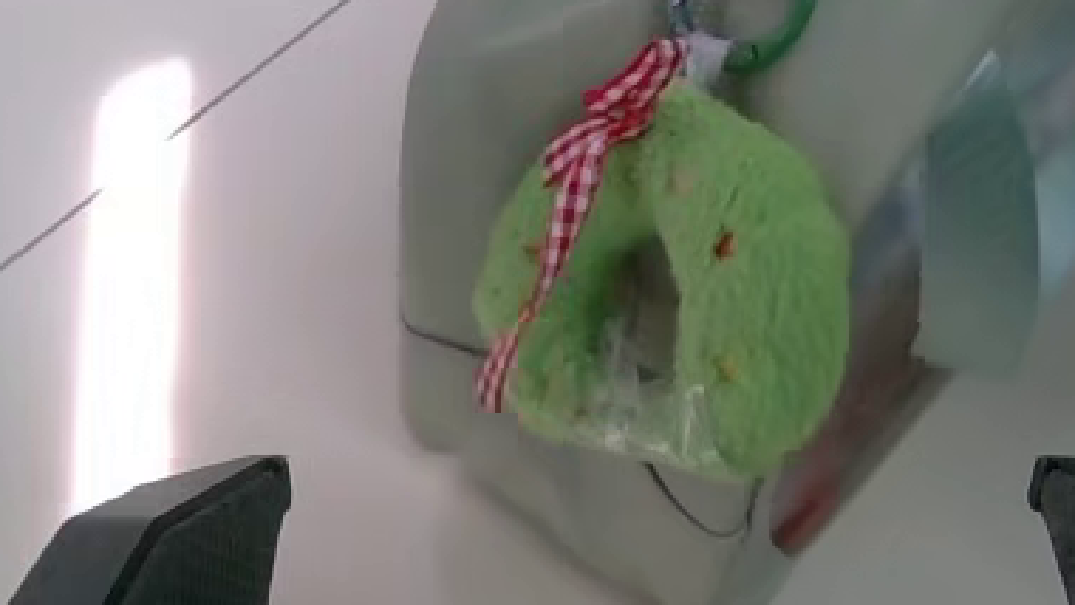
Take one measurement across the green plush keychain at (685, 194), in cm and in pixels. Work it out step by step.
Physical size ~ 4.6 cm
Edges: (518, 190), (827, 198)
Apparent size = sqrt((827 - 518)**2 + (198 - 190)**2) = 309 px
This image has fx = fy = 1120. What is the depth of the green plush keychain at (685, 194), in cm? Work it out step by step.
Depth = focal length * physical size / apparent size = 1120 * 4.6 / 309 = 16.7 cm
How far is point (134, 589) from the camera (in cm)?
7.2
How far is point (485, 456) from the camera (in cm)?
25.6
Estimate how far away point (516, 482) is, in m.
0.259
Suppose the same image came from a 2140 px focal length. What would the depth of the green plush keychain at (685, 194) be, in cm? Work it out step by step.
Depth = focal length * physical size / apparent size = 2140 * 4.6 / 309 = 31.9 cm
